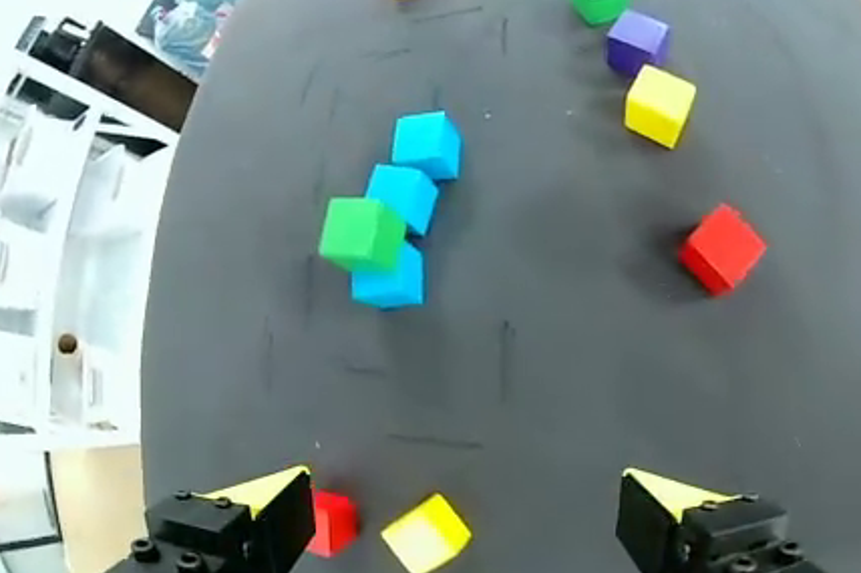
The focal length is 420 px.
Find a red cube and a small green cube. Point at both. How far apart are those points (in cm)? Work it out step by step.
Red cube: pixel (723, 250), depth ≈ 16.8 cm
Small green cube: pixel (361, 236), depth ≈ 18.8 cm
Gap across the image ≈ 16.7 cm
Depth gap = 18.8 - 16.8 = 2.0 cm
Straight-line distance = √(gap across the image² + depth gap²) = √(16.7² + 2.0²) = 16.8 cm
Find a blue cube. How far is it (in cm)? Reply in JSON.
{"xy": [429, 141], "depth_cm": 21.7}
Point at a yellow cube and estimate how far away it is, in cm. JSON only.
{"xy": [429, 533], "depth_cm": 19.4}
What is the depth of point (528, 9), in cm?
24.4
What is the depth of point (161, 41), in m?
1.088
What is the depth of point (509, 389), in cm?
21.9
